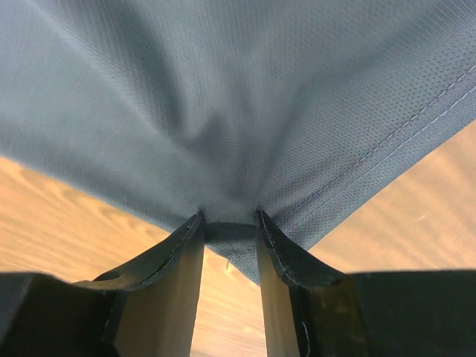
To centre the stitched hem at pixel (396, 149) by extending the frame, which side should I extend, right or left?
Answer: right
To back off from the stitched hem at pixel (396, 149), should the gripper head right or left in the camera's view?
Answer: left
